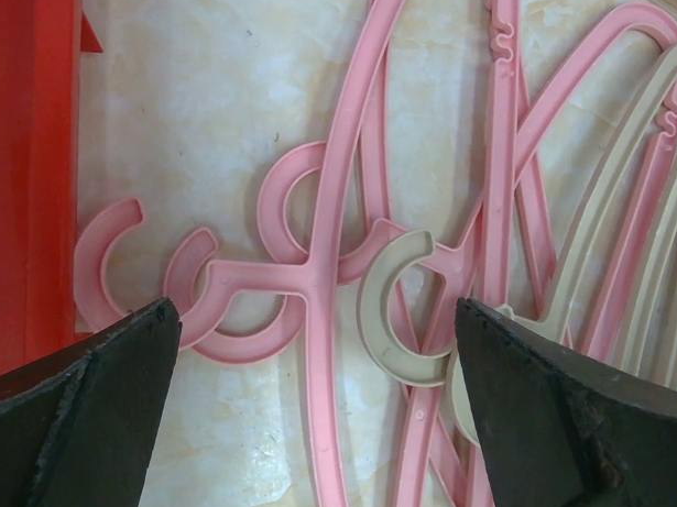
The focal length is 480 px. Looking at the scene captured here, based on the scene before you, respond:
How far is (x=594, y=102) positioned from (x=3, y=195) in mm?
349

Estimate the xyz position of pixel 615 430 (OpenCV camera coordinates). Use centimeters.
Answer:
(4.1, 2.6, 7.2)

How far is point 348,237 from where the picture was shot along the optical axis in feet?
0.888

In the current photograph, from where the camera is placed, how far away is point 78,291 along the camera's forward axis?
0.738 ft

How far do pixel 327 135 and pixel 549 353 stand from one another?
19.8 centimetres

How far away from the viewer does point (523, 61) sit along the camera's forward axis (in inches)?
11.82

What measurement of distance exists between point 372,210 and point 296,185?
4.6 cm

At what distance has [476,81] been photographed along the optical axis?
0.292m

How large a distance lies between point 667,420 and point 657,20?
0.352 m

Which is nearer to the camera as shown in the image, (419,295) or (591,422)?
(591,422)

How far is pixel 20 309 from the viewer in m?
0.230

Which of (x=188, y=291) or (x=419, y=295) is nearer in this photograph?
(x=188, y=291)

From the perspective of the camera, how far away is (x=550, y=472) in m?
0.095

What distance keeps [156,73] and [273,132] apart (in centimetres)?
7.0

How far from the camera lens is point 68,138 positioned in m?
0.171

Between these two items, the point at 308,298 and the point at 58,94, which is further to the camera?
the point at 308,298

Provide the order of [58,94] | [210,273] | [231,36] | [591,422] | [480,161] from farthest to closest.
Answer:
[480,161]
[231,36]
[210,273]
[58,94]
[591,422]

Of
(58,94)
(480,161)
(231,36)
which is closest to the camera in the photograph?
(58,94)

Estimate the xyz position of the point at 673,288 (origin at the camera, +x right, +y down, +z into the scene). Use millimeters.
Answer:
(219, 23, 320)

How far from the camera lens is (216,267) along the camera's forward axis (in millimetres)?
236

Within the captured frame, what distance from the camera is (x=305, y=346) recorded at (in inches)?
10.45

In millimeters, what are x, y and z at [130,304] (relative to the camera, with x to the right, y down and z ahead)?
(-109, 27, 244)

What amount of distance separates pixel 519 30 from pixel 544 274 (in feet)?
0.481
